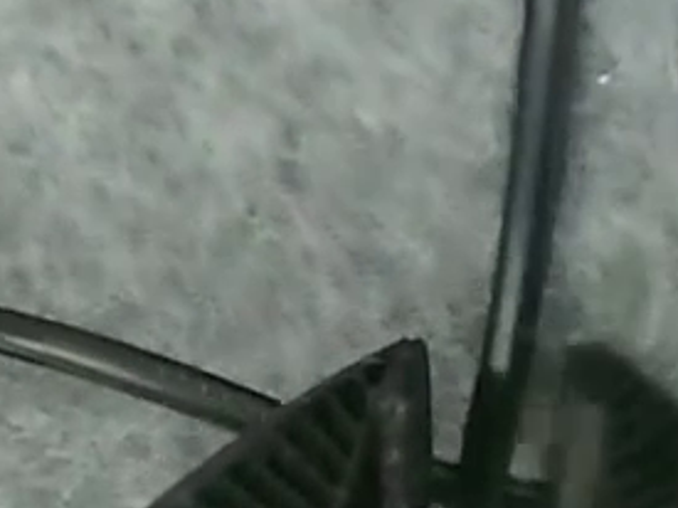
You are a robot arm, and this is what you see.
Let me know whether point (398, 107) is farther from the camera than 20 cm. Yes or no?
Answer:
No
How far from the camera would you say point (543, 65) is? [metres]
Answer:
0.109 m
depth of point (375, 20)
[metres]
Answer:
0.112 m
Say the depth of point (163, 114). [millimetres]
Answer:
123 mm
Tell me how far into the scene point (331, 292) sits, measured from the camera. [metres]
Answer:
0.129 m
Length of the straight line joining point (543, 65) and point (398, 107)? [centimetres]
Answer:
1.6 cm
